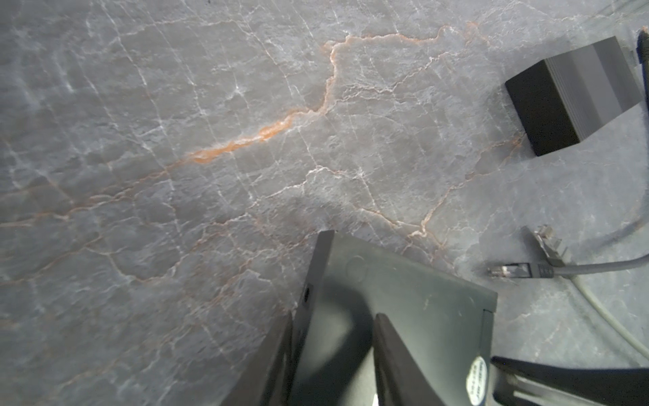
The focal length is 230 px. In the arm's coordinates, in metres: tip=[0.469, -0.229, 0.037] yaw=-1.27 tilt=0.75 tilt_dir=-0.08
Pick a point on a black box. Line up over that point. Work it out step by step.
Black box: pixel (578, 89)
Spot straight below the gripper: (326, 332)
Gap right in the image ≈ 0.208 m
Gap up in the image ≈ 0.149 m
Image right, in the arm's axes = (cos(yaw), sin(yaw)) = (cos(-1.27), sin(-1.27)) = (0.296, -0.955)
Image up, in the arm's axes = (-sin(yaw), cos(yaw)) = (0.955, 0.296)
Move = gap right × image right + gap up × image up = 0.208 × (0.296, -0.955) + 0.149 × (0.955, 0.296) = (0.204, -0.155) m
Target = tip + move = (0.469, -0.229) + (0.204, -0.155) = (0.673, -0.384) m
Distance to move = √(0.204² + (-0.155)²) = 0.256 m
Lined up before moving (within 0.02 m)? 0.256 ≥ 0.02, so no
